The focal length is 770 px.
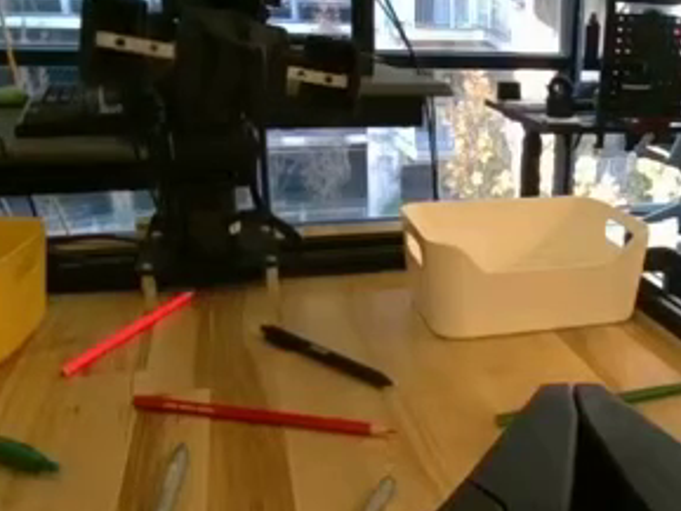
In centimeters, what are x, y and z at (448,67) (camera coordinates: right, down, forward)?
(51.5, -88.0, 356.6)

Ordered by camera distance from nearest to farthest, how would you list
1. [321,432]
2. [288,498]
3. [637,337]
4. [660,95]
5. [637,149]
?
1. [288,498]
2. [321,432]
3. [637,337]
4. [660,95]
5. [637,149]

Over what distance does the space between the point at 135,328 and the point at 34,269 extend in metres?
0.083

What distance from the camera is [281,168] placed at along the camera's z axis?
356.2cm

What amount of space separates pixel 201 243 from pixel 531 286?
0.310m

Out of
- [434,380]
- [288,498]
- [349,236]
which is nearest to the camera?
[288,498]

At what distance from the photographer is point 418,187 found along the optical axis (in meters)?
3.556

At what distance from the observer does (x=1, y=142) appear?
3.625 feet

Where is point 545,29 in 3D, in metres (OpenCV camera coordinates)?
(0.988, -1.094, 3.595)

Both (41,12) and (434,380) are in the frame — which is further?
(41,12)

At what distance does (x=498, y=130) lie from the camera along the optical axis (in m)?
3.458

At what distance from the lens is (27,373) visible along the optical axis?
57.8 cm

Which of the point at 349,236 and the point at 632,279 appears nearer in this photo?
the point at 632,279

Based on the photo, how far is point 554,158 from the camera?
3147 millimetres

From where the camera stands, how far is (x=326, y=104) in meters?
0.620

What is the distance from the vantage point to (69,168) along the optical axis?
42.74 inches

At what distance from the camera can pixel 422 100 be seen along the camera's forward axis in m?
1.175

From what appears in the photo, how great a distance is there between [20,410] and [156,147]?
0.889 ft

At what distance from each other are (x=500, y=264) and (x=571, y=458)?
0.689 metres

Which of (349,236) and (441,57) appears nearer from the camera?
(349,236)

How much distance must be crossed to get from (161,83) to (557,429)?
1.801ft

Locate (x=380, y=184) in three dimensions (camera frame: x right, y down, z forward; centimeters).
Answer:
(19.9, -32.3, 354.8)

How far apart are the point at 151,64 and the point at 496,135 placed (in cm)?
304.7
